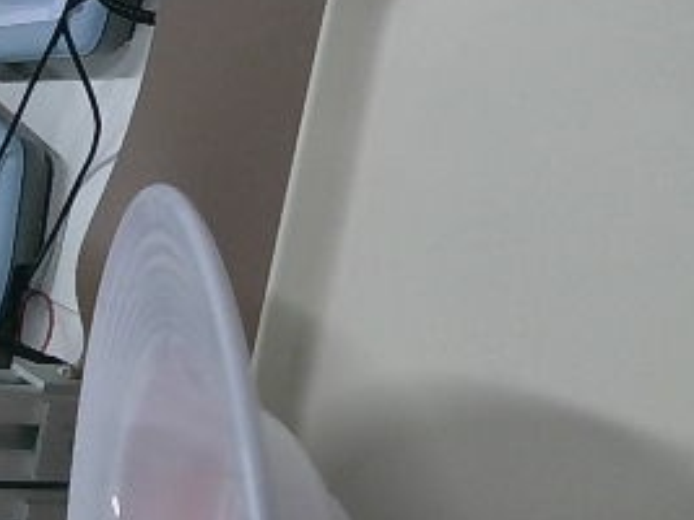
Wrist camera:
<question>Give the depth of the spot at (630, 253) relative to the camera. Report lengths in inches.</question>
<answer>9.7 inches from the camera.</answer>
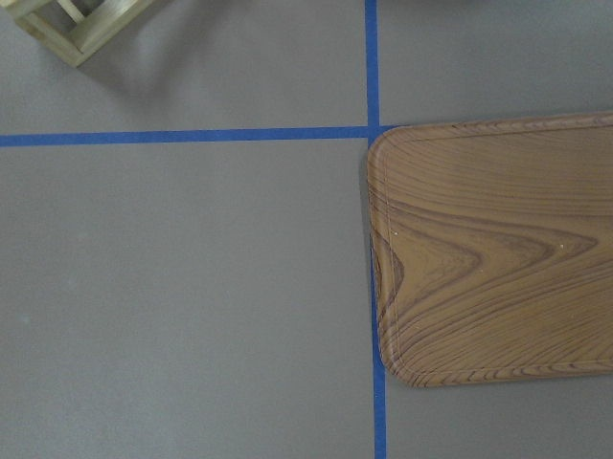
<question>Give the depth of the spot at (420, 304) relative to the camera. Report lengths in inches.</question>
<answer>14.4 inches from the camera.</answer>
